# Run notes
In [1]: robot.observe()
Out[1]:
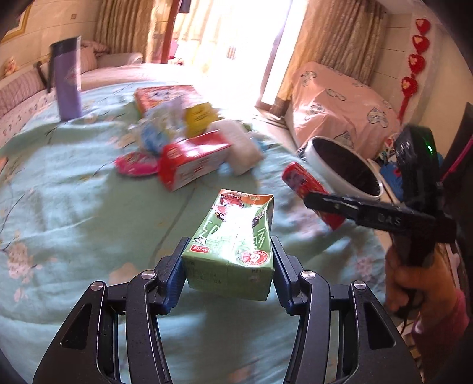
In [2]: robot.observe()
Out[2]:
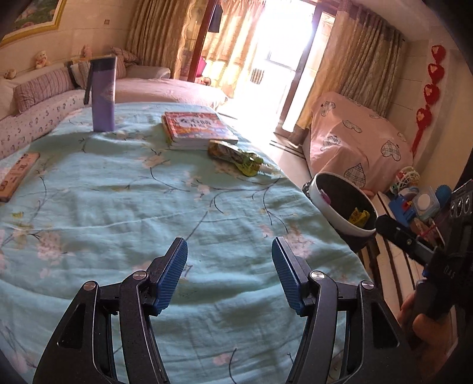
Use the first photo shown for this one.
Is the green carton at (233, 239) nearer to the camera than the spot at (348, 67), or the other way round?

The green carton at (233, 239).

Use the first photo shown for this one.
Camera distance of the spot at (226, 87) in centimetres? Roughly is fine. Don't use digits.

Two hundred seventy-three centimetres.

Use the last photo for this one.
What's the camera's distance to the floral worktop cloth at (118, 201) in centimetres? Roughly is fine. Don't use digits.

Twenty-four centimetres.

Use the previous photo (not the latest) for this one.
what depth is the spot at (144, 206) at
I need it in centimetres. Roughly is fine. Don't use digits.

Eighteen centimetres.

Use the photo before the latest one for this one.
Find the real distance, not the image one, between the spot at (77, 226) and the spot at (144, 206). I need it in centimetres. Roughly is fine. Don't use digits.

Eight centimetres.

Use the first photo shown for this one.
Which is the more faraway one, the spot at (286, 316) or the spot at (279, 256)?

The spot at (286, 316).

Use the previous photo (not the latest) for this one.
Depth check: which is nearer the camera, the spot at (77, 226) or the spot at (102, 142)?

The spot at (77, 226).

